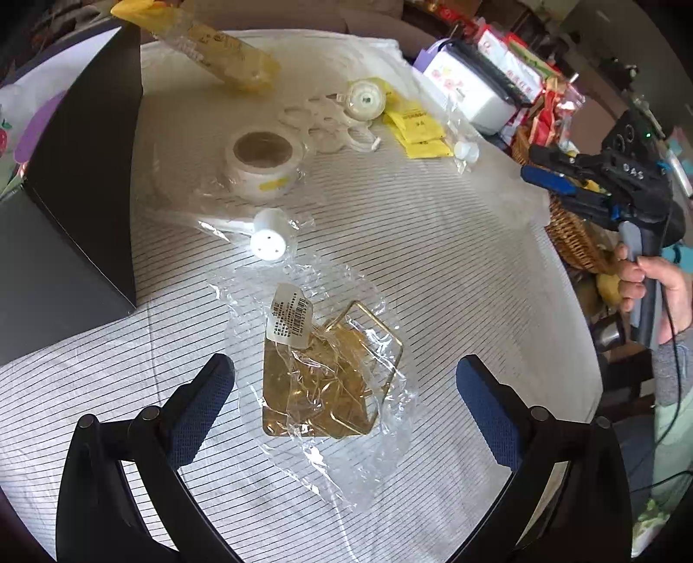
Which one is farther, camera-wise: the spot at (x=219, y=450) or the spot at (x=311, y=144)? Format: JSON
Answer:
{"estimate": "spot at (x=311, y=144)"}
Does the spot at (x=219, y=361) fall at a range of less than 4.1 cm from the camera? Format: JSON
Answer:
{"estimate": false}
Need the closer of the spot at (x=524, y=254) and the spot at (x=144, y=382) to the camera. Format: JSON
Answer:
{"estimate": "spot at (x=144, y=382)"}
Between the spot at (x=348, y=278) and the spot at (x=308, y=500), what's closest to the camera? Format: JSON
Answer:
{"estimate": "spot at (x=308, y=500)"}
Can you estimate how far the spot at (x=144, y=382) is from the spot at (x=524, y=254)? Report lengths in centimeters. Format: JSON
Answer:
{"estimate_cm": 40.1}
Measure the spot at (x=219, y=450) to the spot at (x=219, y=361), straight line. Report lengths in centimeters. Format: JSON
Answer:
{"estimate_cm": 7.1}
